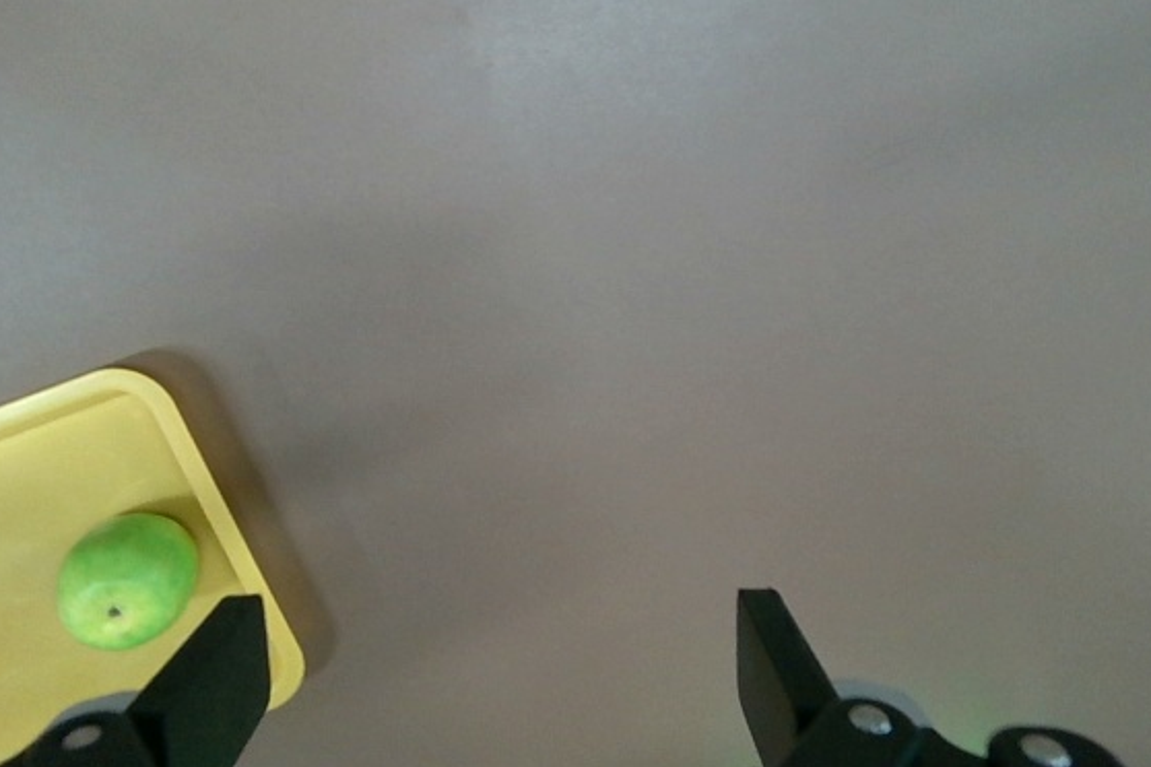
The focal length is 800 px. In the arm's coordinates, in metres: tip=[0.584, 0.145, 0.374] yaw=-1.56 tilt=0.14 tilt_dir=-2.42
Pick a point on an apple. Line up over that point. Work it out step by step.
Apple: at (130, 572)
Going straight down, the gripper lands at: (479, 281)
Offset right in the picture ≈ -0.217 m
Offset up in the picture ≈ -0.159 m
Picture right, in the arm's axes = (cos(yaw), sin(yaw)) = (cos(-1.56), sin(-1.56)) = (0.011, -1.000)
Picture up, in the arm's axes = (-sin(yaw), cos(yaw)) = (1.000, 0.011)
Move = offset right × picture right + offset up × picture up = -0.217 × (0.011, -1.000) + (-0.159) × (1.000, 0.011) = (-0.161, 0.215) m
New position = tip + move = (0.584, 0.145) + (-0.161, 0.215) = (0.423, 0.360) m
Length of the move = √((-0.161)² + 0.215²) = 0.269 m
Lined up before the move (within 0.02 m)? 0.269 ≥ 0.02, so no
